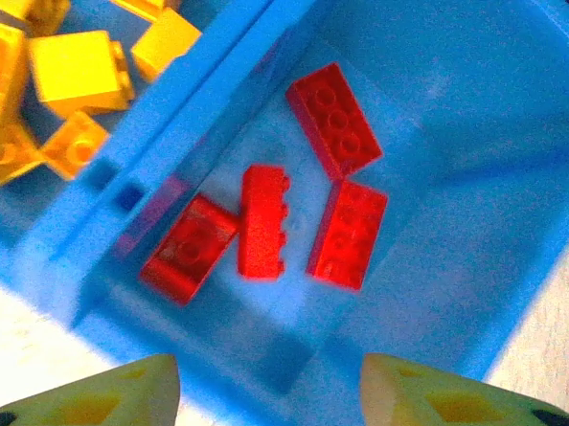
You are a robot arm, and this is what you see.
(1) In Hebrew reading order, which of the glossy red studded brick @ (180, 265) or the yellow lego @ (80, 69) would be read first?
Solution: The glossy red studded brick.
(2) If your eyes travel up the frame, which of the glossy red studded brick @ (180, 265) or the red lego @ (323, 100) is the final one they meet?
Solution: The red lego.
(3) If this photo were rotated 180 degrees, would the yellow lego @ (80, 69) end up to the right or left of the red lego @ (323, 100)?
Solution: Right.
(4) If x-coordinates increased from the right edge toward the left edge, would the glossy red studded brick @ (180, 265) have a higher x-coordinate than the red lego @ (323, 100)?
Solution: Yes.
